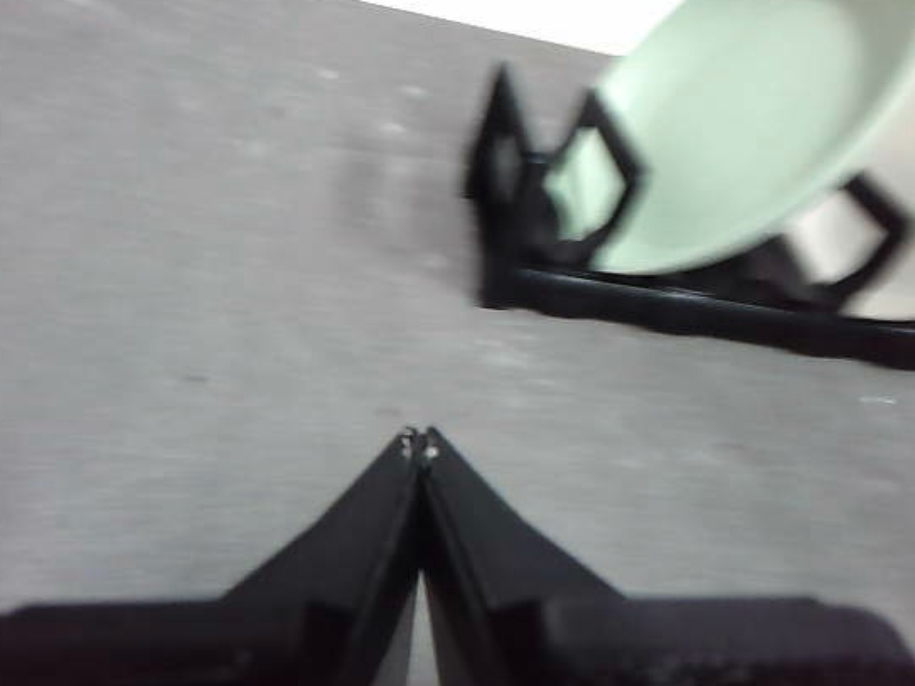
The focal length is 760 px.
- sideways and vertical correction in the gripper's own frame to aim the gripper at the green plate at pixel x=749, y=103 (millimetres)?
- Move 164mm right and 29mm up.
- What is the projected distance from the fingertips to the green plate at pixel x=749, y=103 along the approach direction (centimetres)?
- Around 27.7cm to go.
